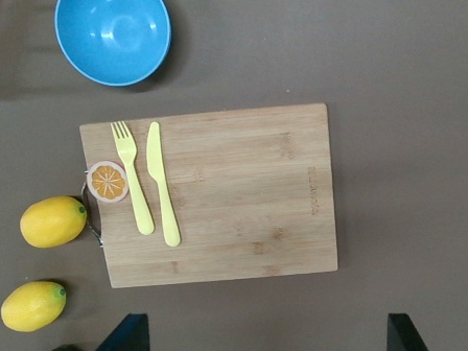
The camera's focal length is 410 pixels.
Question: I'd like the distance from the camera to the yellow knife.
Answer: approximately 21.4 inches

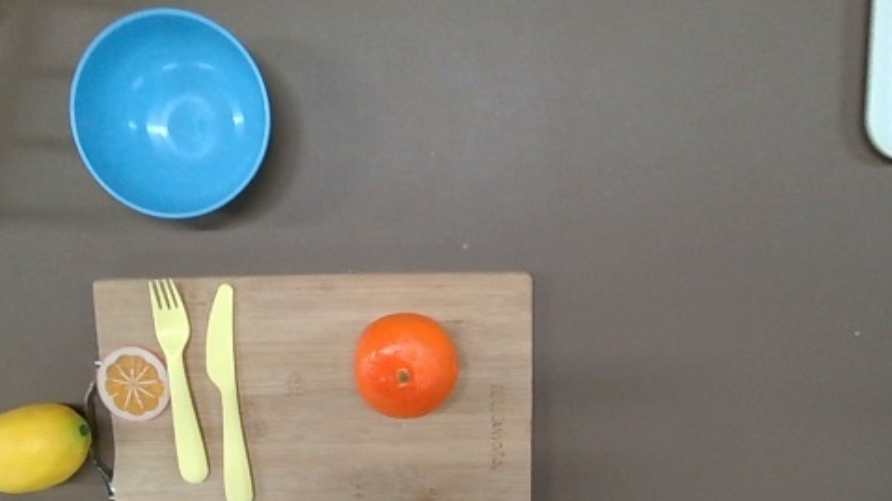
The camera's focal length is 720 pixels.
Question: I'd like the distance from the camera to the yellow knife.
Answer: approximately 21.5 inches

